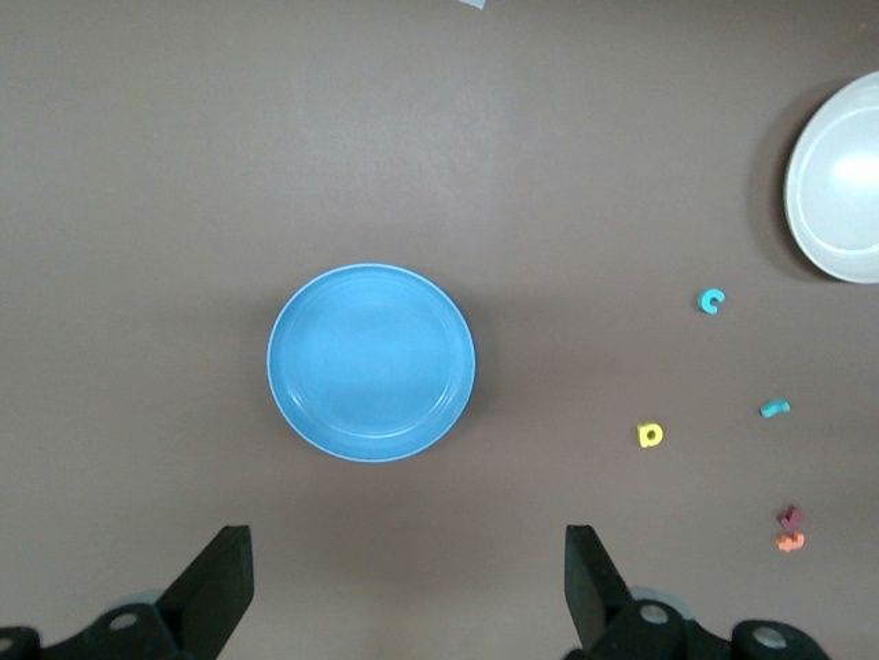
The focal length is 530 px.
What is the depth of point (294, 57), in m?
0.470
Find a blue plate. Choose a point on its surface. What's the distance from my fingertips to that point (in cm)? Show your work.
Where the fingertips would meet: pixel (410, 537), depth ≈ 16.4 cm
Blue plate: pixel (371, 360), depth ≈ 52.9 cm
Ahead = object depth - fingertip depth = 52.9 - 16.4 = 36.5 cm
Right of the fingertips ≈ -6.1 cm
Down from the fingertips ≈ -3.8 cm
Distance = √(ahead² + right² + down²) = √(36.5² + (-6.1)² + (-3.8)²) = 37.2 cm
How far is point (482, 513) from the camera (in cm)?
58.1
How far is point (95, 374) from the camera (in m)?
0.519
